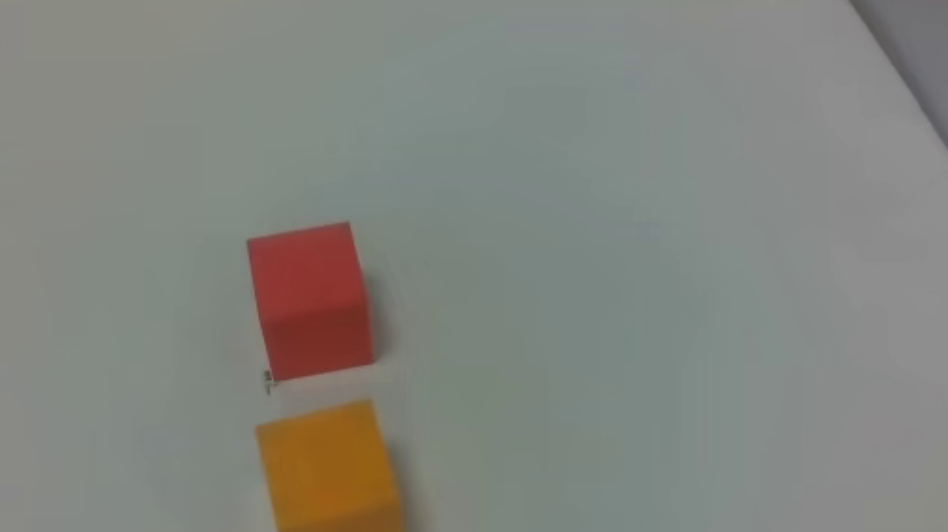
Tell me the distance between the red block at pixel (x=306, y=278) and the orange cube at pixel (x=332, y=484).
Around 8.7 cm.
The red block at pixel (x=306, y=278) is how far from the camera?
Around 42.3 cm.
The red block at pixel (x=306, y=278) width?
Around 4.0 cm.
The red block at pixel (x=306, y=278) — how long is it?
Around 5.6 cm.
